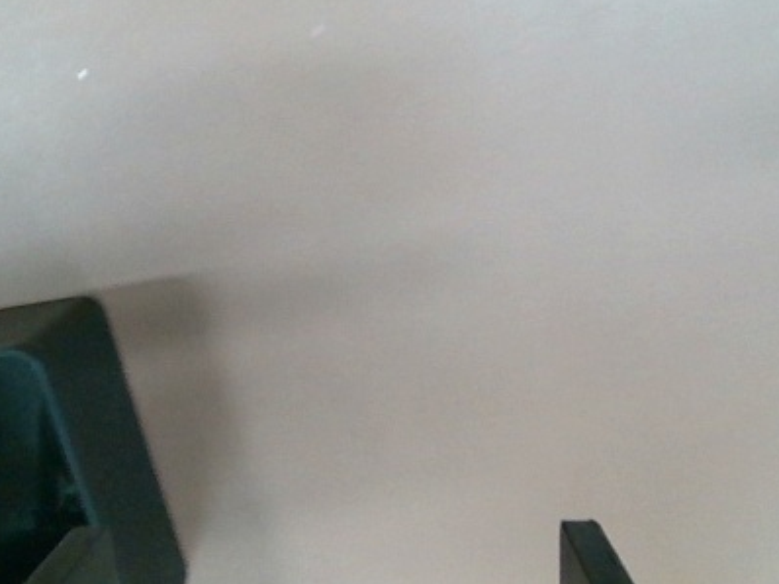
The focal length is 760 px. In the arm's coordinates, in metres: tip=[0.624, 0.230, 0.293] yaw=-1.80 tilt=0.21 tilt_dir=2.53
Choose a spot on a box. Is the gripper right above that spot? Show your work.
Box: at (120, 455)
Where the gripper would land: (404, 208)
Error right in the image ≈ -0.167 m
Error up in the image ≈ -0.137 m
Image right, in the arm's axes = (cos(yaw), sin(yaw)) = (cos(-1.80), sin(-1.80)) = (-0.227, -0.974)
Image up, in the arm's axes = (-sin(yaw), cos(yaw)) = (0.974, -0.227)
Move = error right * image right + error up * image up = -0.167 * (-0.227, -0.974) + (-0.137) * (0.974, -0.227) = (-0.096, 0.194) m
Goal = tip + move = (0.624, 0.230) + (-0.096, 0.194) = (0.528, 0.424) m
Distance to move = sqrt((-0.096)^2 + 0.194^2) = 0.216 m
Lined up (within 0.02 m)? 0.216 >= 0.02, so no
